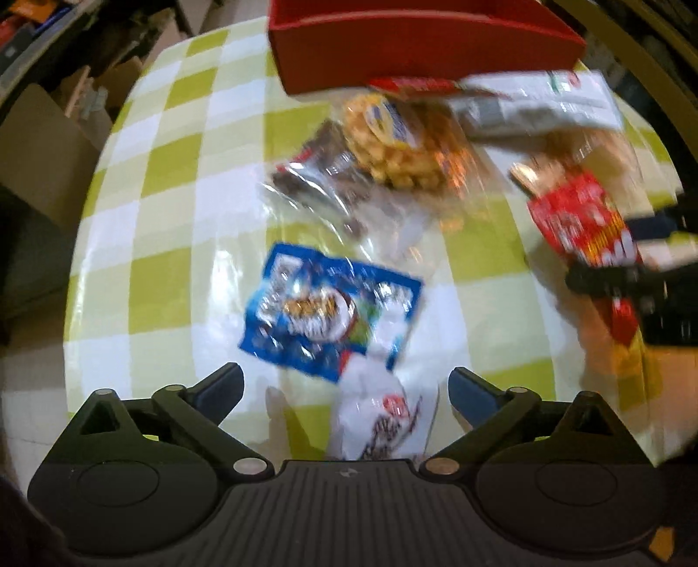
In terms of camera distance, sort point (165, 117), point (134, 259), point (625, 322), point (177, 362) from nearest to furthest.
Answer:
point (625, 322) < point (177, 362) < point (134, 259) < point (165, 117)

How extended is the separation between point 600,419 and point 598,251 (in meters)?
0.118

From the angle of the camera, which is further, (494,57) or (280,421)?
(494,57)

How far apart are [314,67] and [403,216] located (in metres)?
0.147

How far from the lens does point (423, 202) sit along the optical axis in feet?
0.657

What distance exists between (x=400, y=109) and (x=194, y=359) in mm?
207

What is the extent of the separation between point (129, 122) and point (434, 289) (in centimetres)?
34.6

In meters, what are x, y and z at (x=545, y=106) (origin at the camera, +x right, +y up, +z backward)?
(0.135, 0.130, -0.165)

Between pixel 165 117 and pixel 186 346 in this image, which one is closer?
pixel 186 346

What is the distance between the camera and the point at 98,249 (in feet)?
0.692

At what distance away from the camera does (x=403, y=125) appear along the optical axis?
0.182m

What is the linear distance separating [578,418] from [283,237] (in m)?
0.184

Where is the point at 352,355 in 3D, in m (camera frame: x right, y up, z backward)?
(0.002, -0.031, -0.168)

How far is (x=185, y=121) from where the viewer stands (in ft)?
0.798

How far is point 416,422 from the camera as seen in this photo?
16.8cm

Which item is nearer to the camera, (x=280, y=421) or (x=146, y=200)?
(x=280, y=421)

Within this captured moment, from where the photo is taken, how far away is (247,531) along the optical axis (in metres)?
0.041

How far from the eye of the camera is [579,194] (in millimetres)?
154

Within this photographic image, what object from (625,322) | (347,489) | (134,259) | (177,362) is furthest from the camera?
(134,259)

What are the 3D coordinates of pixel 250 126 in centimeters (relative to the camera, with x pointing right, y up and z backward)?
(-8.0, 13.8, -23.3)

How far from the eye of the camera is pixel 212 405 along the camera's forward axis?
11.2 cm

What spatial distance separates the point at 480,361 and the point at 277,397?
4.66 inches

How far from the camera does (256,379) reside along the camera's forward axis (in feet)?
0.588
